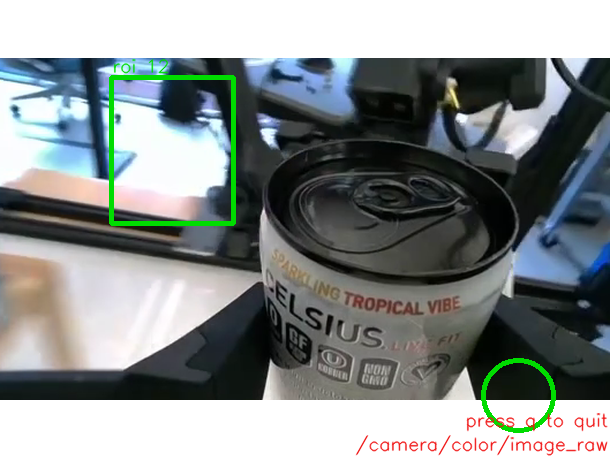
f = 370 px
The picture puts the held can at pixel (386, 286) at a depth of 6.4 centimeters.
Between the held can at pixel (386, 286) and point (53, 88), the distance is 329.8 centimeters.
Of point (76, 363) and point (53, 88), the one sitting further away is point (53, 88).
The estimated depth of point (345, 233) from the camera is 7.4 centimeters.
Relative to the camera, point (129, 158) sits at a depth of 235.3 centimeters.
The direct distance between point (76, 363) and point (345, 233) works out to 40.6 centimeters.
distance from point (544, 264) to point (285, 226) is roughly 274.8 centimeters
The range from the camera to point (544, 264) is 232.9 centimeters.
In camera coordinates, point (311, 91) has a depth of 84.3 centimeters.
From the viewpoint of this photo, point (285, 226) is 7.5 centimeters away.
